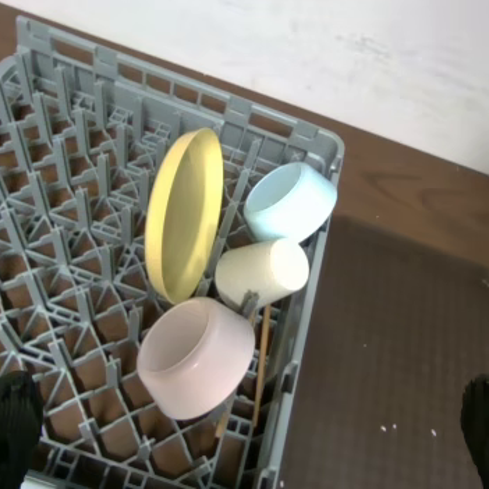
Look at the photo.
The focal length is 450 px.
Let's figure out how wide the cup seen at 195,354 is.
Answer:
Somewhere near 108 millimeters.
